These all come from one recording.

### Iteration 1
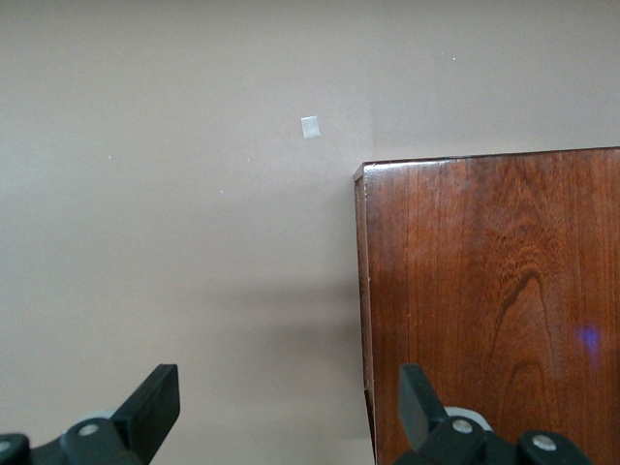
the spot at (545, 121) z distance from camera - 54 cm

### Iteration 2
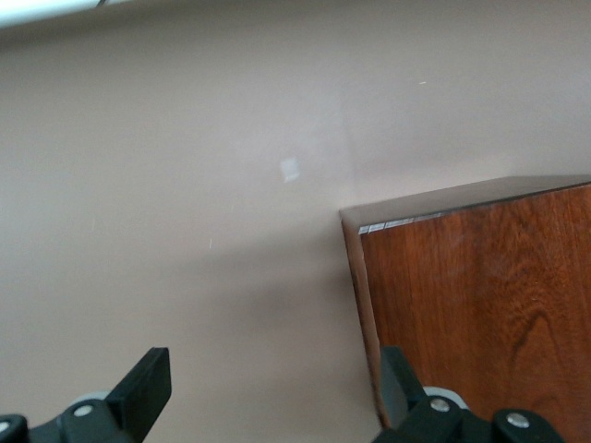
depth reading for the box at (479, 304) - 34 cm
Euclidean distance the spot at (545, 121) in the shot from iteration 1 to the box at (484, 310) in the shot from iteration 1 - 34 cm
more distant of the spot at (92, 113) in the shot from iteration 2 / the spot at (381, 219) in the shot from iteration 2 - the spot at (92, 113) in the shot from iteration 2
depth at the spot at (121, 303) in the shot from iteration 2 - 56 cm
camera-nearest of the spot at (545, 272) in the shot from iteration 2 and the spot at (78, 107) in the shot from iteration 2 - the spot at (545, 272) in the shot from iteration 2
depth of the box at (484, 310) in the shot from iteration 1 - 36 cm
